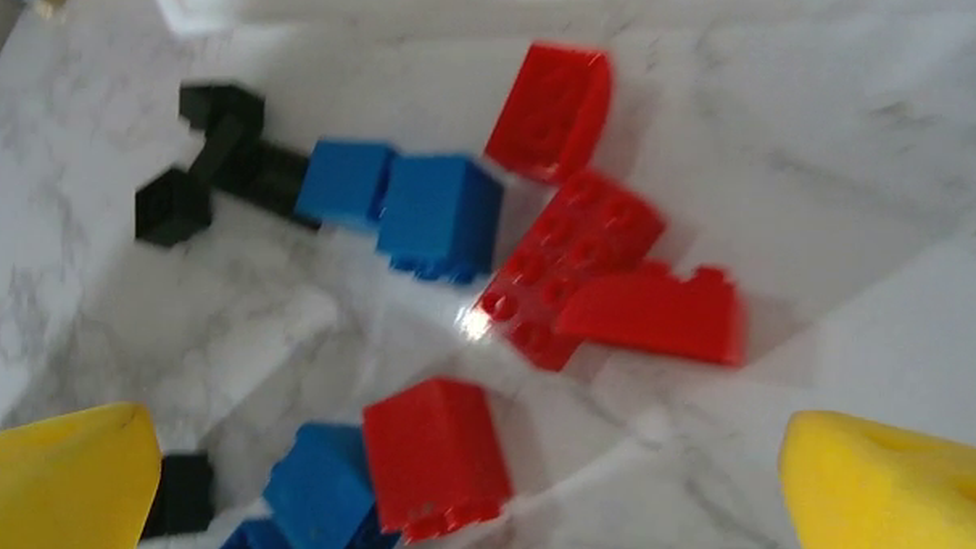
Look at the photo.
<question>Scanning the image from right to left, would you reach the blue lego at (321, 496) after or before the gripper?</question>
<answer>after</answer>
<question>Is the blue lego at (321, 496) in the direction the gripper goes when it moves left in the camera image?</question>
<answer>yes</answer>
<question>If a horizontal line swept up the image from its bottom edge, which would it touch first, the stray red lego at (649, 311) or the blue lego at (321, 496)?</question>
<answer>the blue lego</answer>
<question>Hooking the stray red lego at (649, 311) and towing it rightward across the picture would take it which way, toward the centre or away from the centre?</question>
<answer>away from the centre</answer>
